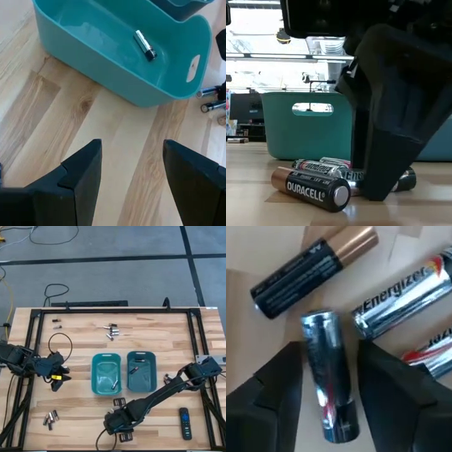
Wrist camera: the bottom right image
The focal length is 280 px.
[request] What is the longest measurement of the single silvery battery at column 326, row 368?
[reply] It's about 4.5 cm long.
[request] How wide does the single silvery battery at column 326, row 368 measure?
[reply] My estimate is 1.2 cm.
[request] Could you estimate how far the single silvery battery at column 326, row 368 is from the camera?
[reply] It's 8.9 cm away.
